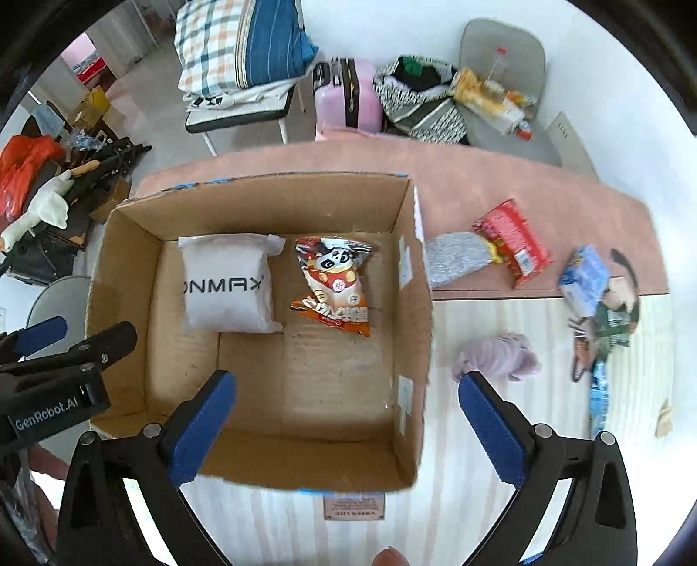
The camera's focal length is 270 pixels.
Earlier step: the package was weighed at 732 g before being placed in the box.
(1) distance from camera to the surface at x=544, y=274?
Solution: 12.0 inches
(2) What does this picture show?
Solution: It is a wide-angle view from above of a gripper over a table, with an open cardboard box containing a white package and a panda snack bag, assorted small items to its right, and chairs and bags in the background.
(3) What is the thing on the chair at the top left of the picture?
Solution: It's a folded bundle of fabric or a cushion, with a checked pattern and blue stripes.
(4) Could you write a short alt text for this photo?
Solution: A gripper hovers over a table with an open cardboard box holding two packages.
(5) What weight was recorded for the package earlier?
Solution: 732 g
